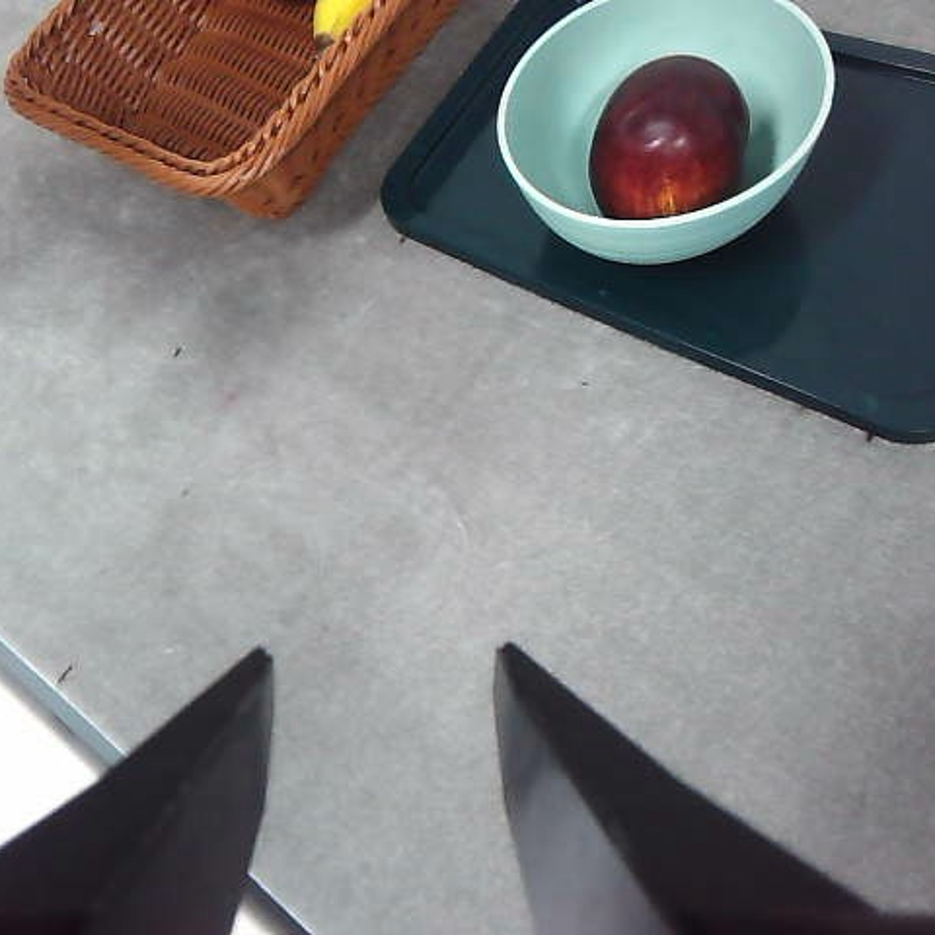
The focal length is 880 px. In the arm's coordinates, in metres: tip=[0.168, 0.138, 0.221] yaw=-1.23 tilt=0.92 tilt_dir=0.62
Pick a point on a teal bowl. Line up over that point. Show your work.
Teal bowl: at (760, 39)
Going straight down, the gripper lands at: (587, 831)
Error right in the image ≈ 0.102 m
Error up in the image ≈ 0.273 m
Image right, in the arm's axes = (cos(yaw), sin(yaw)) = (cos(-1.23), sin(-1.23)) = (0.334, -0.942)
Image up, in the arm's axes = (-sin(yaw), cos(yaw)) = (0.942, 0.334)
Move = error right × image right + error up × image up = 0.102 × (0.334, -0.942) + 0.273 × (0.942, 0.334) = (0.291, -0.005) m
Target = tip + move = (0.168, 0.138) + (0.291, -0.005) = (0.459, 0.133) m
Distance to move = √(0.291² + (-0.005)²) = 0.291 m
Lined up before the move (within 0.02 m)? 0.291 ≥ 0.02, so no
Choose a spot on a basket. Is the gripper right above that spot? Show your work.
Basket: at (211, 96)
Going straight down, the gripper lands at: (587, 831)
Error right in the image ≈ -0.163 m
Error up in the image ≈ 0.381 m
Image right, in the arm's axes = (cos(yaw), sin(yaw)) = (cos(-1.23), sin(-1.23)) = (0.334, -0.942)
Image up, in the arm's axes = (-sin(yaw), cos(yaw)) = (0.942, 0.334)
Move = error right × image right + error up × image up = -0.163 × (0.334, -0.942) + 0.381 × (0.942, 0.334) = (0.304, 0.281) m
Target = tip + move = (0.168, 0.138) + (0.304, 0.281) = (0.472, 0.419) m
Distance to move = √(0.304² + 0.281²) = 0.414 m
Lined up (within 0.02 m)? 0.414 ≥ 0.02, so no
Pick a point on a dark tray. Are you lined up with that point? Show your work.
Dark tray: at (846, 306)
Going straight down, the gripper lands at: (587, 831)
Error right in the image ≈ 0.115 m
Error up in the image ≈ 0.179 m
Image right, in the arm's axes = (cos(yaw), sin(yaw)) = (cos(-1.23), sin(-1.23)) = (0.334, -0.942)
Image up, in the arm's axes = (-sin(yaw), cos(yaw)) = (0.942, 0.334)
Move = error right × image right + error up × image up = 0.115 × (0.334, -0.942) + 0.179 × (0.942, 0.334) = (0.207, -0.049) m
Target = tip + move = (0.168, 0.138) + (0.207, -0.049) = (0.375, 0.089) m
Distance to move = √(0.207² + (-0.049)²) = 0.213 m
Lined up (within 0.02 m)? 0.213 ≥ 0.02, so no
